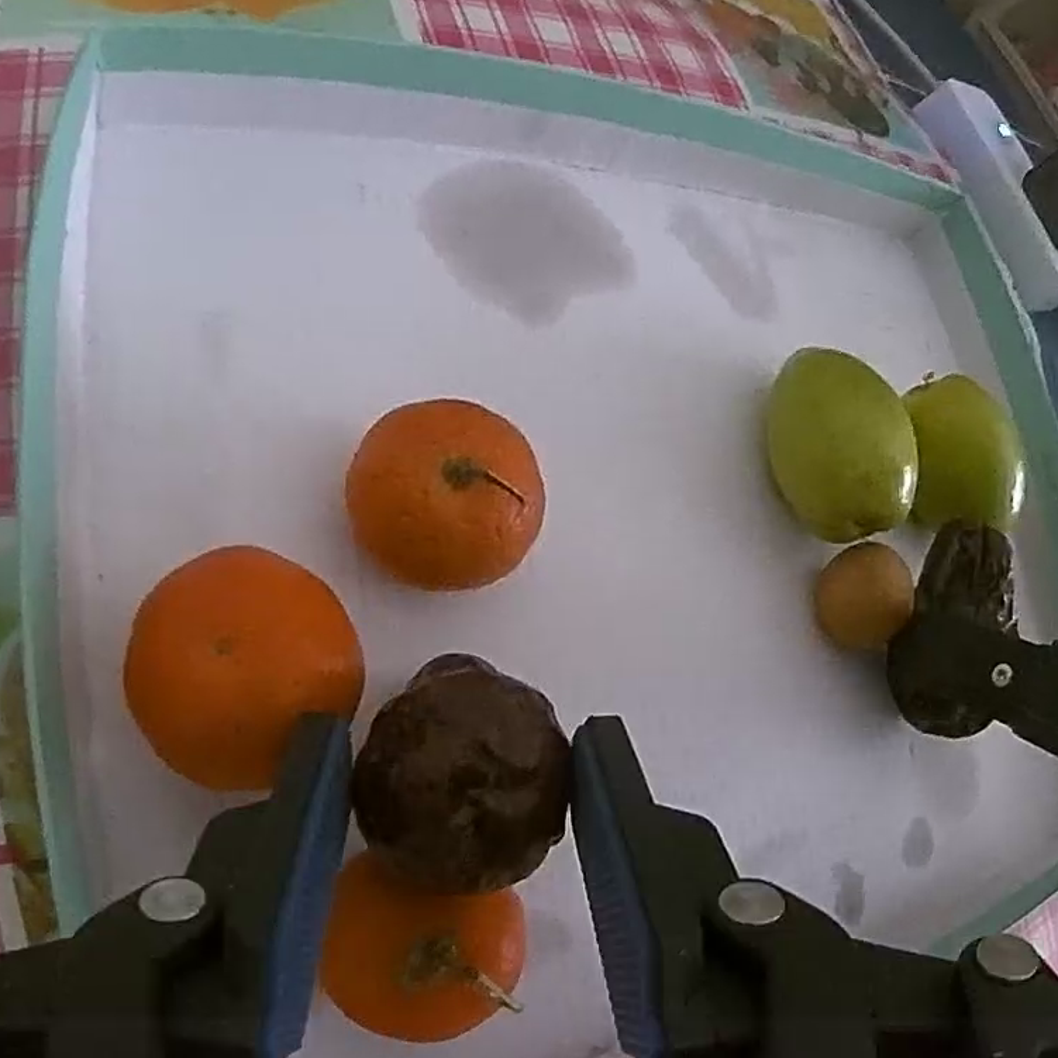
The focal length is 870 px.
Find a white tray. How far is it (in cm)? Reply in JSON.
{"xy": [266, 258], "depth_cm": 18.5}
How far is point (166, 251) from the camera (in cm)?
17.7
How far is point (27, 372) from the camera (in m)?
0.128
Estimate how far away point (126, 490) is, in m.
0.157
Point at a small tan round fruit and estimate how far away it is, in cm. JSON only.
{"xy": [861, 596], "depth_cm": 19.4}
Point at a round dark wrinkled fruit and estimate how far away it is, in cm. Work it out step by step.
Pixel: (462, 767)
Edges: (369, 731), (560, 835)
Span in the image = sqrt((560 - 369)**2 + (835 - 731)**2) = 217 px
Actual span ~ 3.0 cm
Depth = focal length * actual span / span in the image = 870 * 3.0 / 217 = 12.0 cm
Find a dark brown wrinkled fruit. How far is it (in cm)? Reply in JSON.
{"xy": [971, 564], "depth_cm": 19.4}
